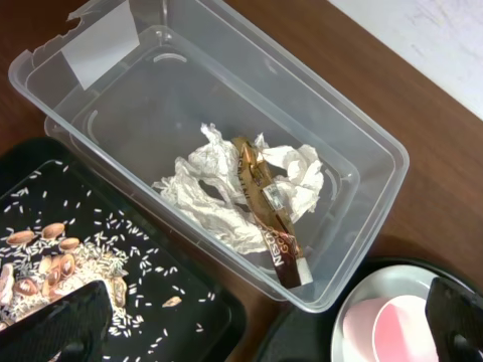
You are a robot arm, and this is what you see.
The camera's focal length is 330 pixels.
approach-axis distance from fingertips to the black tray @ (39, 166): 23.0 cm
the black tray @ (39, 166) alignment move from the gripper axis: 23.4 cm to the left, 5.8 cm down
